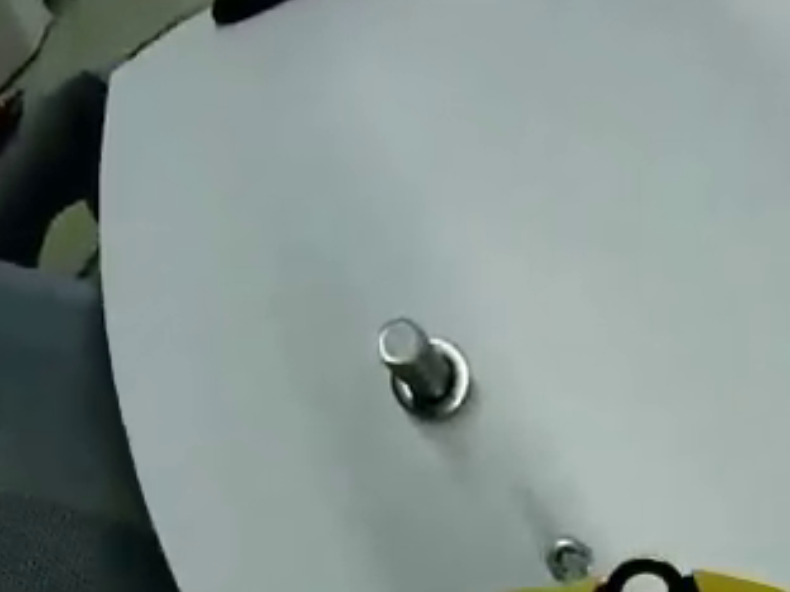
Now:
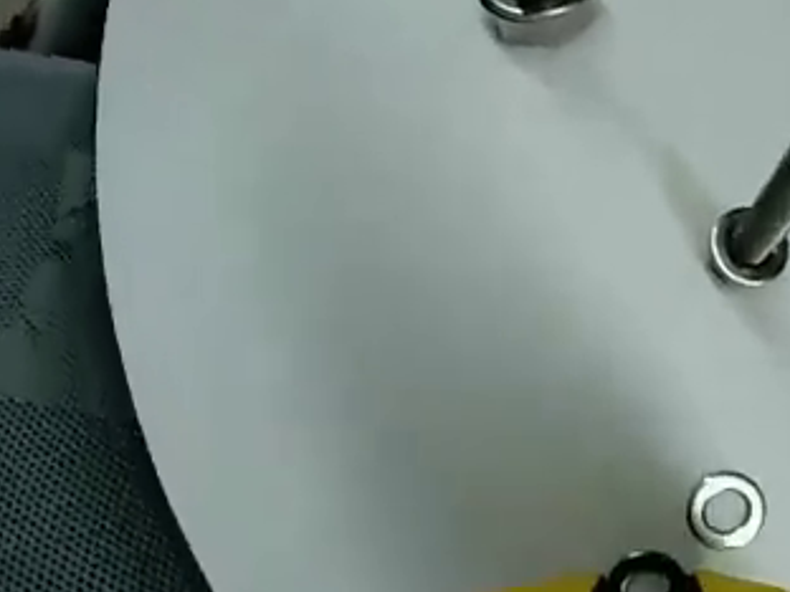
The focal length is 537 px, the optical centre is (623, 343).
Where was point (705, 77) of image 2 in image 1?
[536, 448]
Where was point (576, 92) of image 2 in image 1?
[456, 457]
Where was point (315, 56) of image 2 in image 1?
[289, 388]
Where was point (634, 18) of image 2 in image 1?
[495, 398]
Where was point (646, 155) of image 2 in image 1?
[496, 505]
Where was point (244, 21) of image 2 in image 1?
[230, 325]
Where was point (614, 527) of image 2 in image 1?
out of view
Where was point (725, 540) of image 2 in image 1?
out of view
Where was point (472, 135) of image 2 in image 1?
[396, 481]
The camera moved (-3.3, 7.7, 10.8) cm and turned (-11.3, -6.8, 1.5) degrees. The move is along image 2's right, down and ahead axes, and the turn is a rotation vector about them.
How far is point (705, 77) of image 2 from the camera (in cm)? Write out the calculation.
In image 1: (536, 448)
Lens distortion: too large to triangulate
Depth by eye: about 14.0 cm
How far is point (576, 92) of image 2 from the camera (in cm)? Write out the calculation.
In image 1: (456, 457)
Lens distortion: too large to triangulate
Depth by eye: about 13.8 cm
